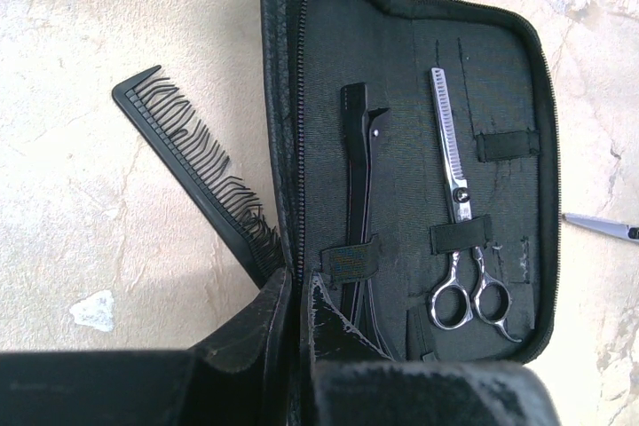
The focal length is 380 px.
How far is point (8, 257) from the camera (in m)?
0.147
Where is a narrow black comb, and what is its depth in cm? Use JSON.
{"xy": [157, 108], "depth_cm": 16.5}
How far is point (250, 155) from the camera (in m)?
0.181
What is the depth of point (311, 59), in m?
0.156
